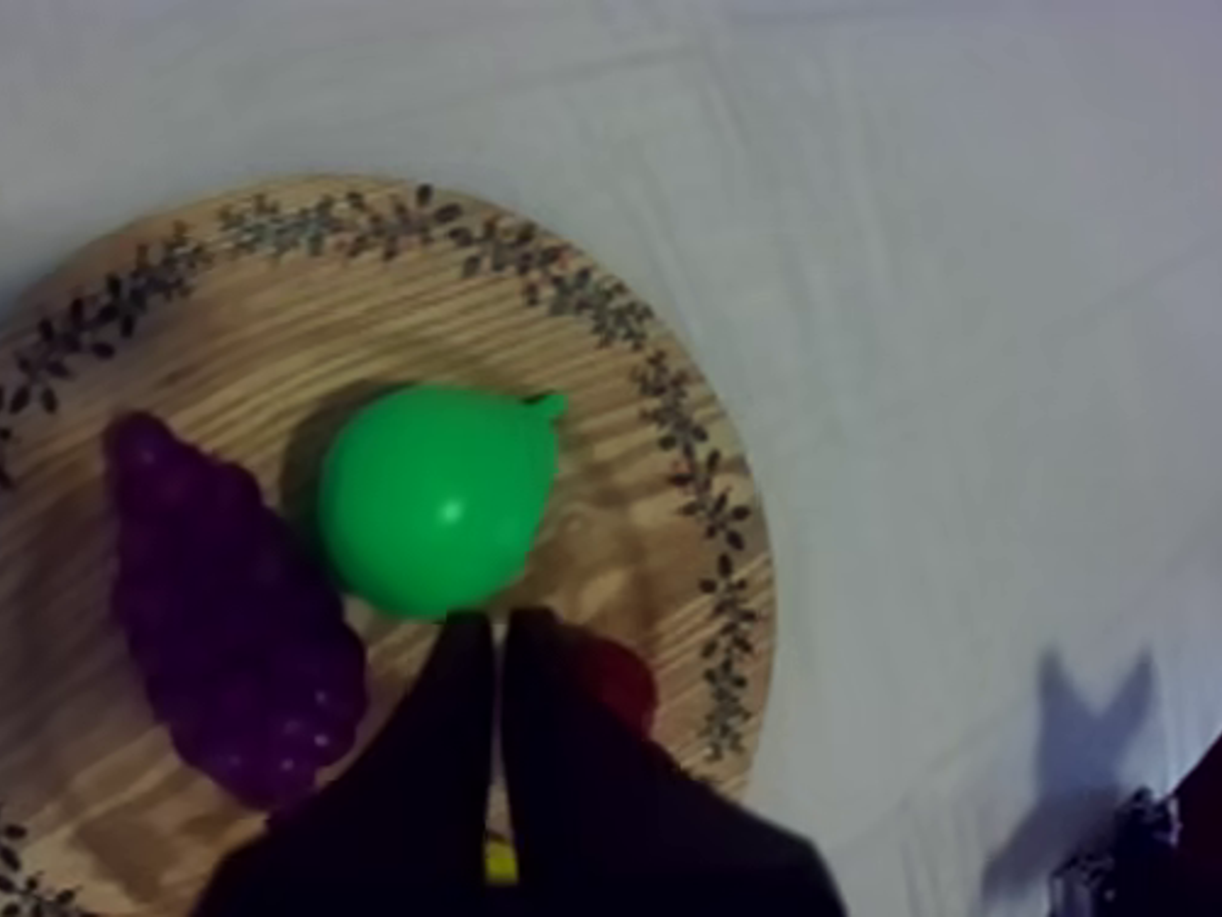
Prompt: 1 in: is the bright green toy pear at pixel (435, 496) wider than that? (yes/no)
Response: yes

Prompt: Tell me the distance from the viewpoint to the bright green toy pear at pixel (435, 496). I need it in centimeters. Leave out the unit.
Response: 26.9

